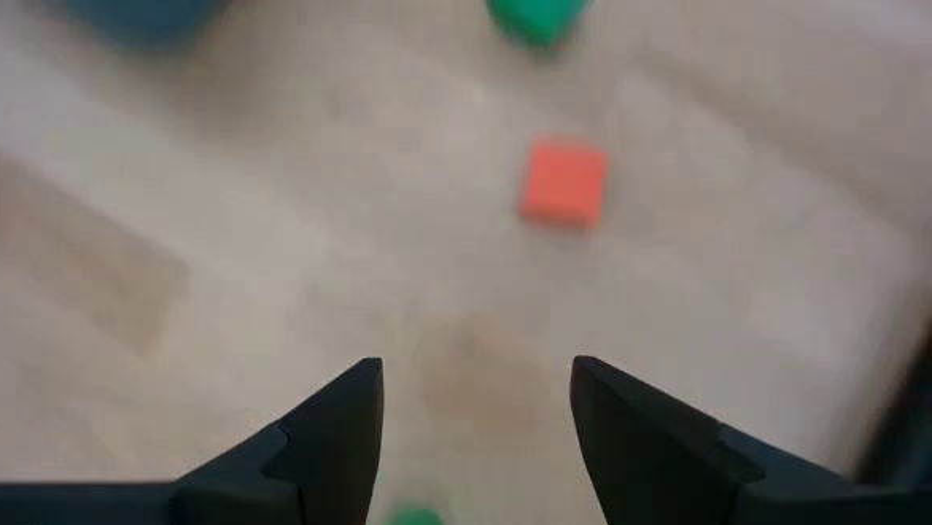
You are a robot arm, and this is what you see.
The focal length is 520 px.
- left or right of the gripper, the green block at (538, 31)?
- It's right for the green block at (538, 31).
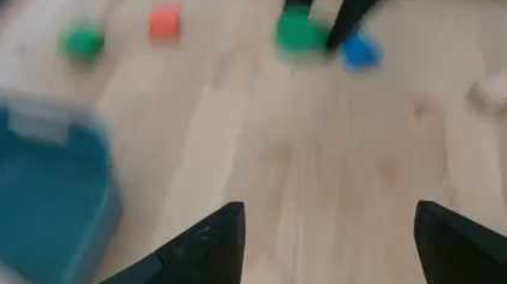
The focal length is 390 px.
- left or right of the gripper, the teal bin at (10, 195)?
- It's left for the teal bin at (10, 195).
